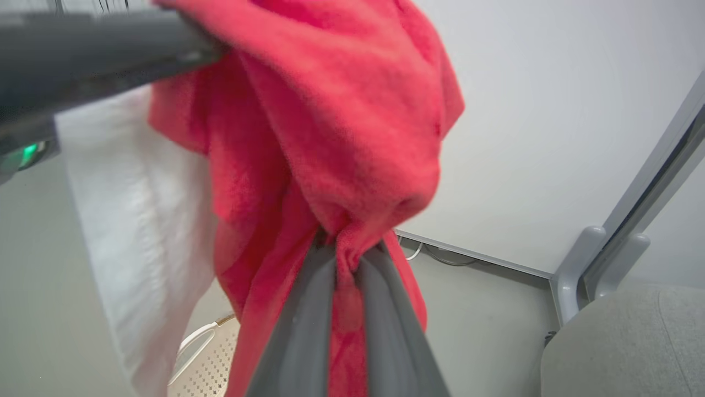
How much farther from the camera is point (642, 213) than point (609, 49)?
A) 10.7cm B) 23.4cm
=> A) 10.7cm
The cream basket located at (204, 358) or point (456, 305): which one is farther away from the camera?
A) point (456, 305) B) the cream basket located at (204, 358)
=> A) point (456, 305)
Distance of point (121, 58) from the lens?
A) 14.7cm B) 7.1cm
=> B) 7.1cm
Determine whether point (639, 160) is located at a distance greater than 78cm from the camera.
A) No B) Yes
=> A) No
